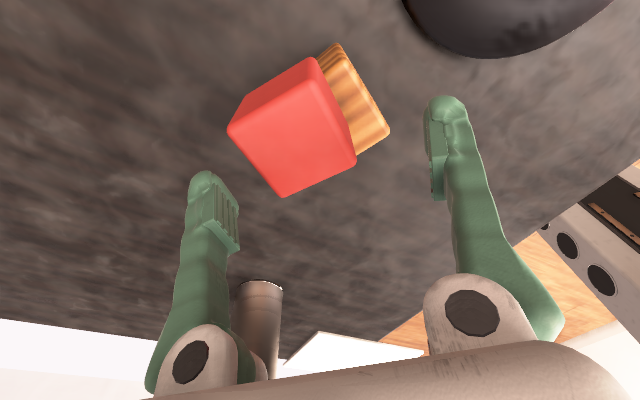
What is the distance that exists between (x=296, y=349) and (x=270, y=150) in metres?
0.540

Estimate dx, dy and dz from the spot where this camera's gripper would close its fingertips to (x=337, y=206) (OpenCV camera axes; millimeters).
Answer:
(20, 28, 168)

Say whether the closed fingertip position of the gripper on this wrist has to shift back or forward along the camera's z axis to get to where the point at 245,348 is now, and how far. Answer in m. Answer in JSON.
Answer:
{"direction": "back", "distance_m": 0.058}

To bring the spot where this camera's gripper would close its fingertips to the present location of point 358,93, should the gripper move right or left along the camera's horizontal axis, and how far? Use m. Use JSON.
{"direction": "right", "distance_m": 0.024}

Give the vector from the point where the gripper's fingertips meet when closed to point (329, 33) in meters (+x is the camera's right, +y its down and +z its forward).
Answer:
(0.007, -0.102, 0.060)

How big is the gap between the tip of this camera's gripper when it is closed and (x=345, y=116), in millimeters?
54

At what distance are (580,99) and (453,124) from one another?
0.752 feet

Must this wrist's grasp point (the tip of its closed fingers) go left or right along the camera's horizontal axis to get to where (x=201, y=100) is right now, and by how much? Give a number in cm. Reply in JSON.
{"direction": "left", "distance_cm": 9.9}

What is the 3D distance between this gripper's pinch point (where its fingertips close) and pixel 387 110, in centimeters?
12.9

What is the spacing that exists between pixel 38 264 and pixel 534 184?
618 millimetres

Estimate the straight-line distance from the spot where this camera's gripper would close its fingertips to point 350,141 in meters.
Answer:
0.022

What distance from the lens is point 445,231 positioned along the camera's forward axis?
33.6 centimetres

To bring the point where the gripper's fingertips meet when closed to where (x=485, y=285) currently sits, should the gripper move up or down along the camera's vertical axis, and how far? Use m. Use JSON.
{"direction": "down", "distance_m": 0.038}

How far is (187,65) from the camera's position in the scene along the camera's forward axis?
0.204 metres

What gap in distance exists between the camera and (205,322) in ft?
0.250

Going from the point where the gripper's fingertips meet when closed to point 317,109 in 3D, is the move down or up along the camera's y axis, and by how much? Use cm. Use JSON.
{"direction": "up", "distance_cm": 2.0}

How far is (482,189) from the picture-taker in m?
0.077

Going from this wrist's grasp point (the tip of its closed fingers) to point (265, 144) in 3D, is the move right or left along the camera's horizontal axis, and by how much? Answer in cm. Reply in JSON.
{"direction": "left", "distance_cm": 2.6}

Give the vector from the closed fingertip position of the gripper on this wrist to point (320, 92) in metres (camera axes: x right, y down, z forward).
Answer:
(0.000, -0.027, -0.019)

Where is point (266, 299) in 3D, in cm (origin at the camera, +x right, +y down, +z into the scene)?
(-7.4, 13.8, 36.7)
